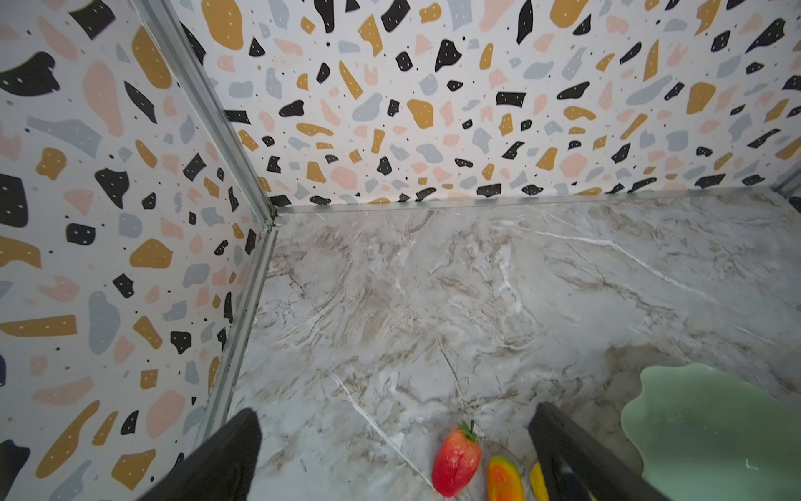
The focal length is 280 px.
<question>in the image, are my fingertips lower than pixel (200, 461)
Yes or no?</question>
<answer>no</answer>
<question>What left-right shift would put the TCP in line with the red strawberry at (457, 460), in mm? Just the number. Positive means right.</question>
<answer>78</answer>
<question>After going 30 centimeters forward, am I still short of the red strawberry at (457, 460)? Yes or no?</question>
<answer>no</answer>
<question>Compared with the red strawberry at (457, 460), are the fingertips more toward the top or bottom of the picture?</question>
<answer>top</answer>
